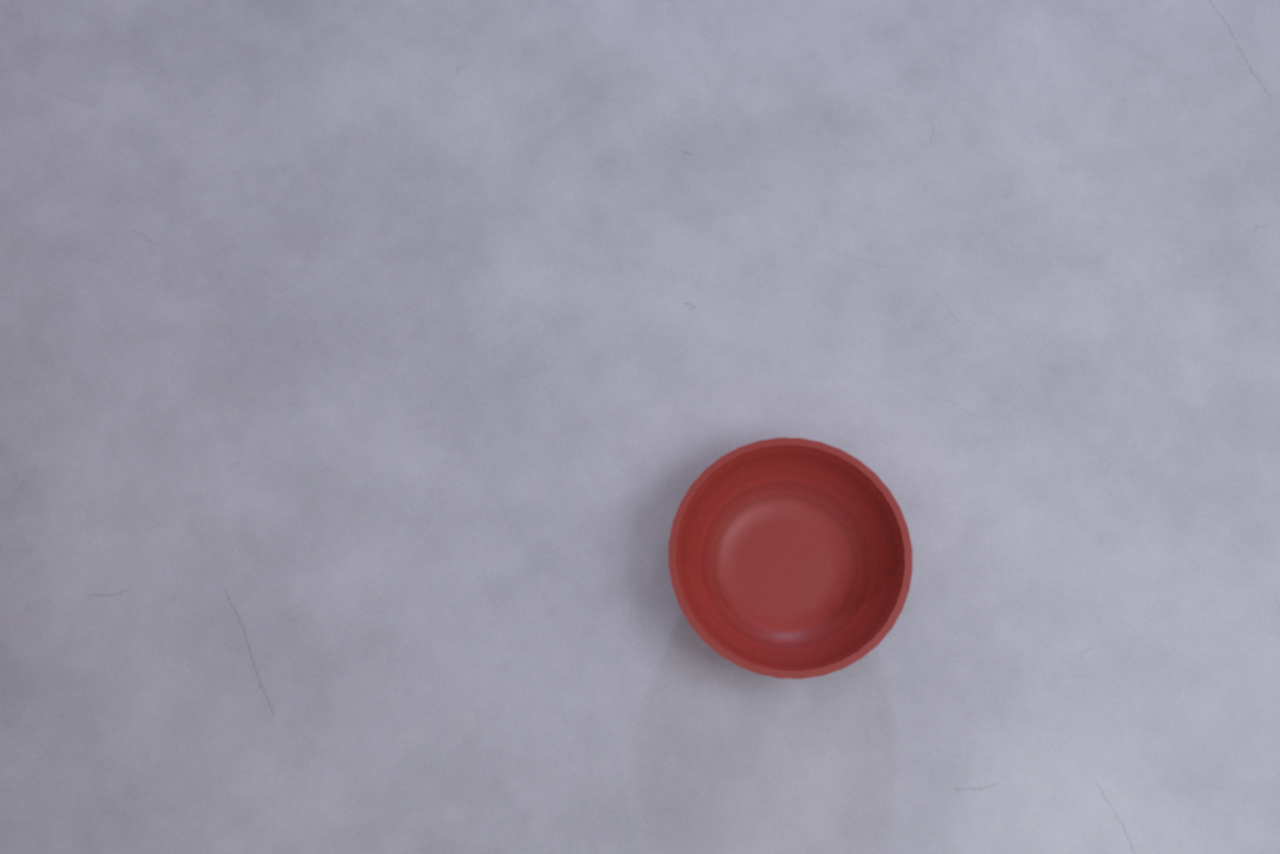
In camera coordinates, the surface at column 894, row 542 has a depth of 0.587 m.
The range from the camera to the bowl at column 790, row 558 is 0.604 m.
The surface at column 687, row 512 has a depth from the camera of 0.586 m.
